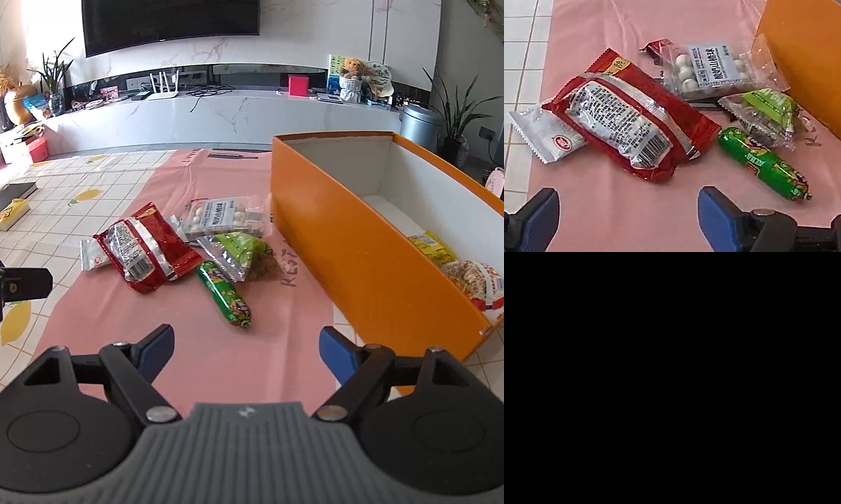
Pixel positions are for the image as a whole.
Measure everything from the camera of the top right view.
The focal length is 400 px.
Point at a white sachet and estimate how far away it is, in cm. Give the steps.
Position in the image: (549, 137)
Edge pixels: (526, 143), (559, 119)
Apparent size = sqrt((559 - 526)**2 + (143 - 119)**2) = 41 px
Physical size ~ 3.3 cm
Depth = focal length * physical size / apparent size = 400 * 3.3 / 41 = 32.2 cm
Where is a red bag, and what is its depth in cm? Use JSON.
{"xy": [635, 130], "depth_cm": 29.5}
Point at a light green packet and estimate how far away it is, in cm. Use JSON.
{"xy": [769, 113], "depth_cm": 30.9}
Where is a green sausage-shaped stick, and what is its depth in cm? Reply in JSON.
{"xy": [766, 164], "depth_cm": 29.3}
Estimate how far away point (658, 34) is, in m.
0.444
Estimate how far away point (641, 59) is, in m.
0.407
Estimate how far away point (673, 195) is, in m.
0.290
